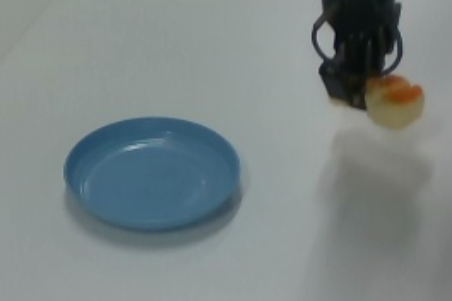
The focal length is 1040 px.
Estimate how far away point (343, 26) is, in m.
1.095
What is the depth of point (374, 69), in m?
1.187
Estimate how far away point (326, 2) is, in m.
1.093
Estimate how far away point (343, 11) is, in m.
1.081
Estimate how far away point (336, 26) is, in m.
1.102
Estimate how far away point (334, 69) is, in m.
1.105
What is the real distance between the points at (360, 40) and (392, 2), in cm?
5.3
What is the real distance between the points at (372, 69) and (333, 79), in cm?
8.7
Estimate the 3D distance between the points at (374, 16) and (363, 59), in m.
0.064
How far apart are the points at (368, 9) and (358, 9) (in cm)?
1.1
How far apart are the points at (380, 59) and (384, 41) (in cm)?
2.6
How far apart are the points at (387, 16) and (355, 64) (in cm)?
7.5
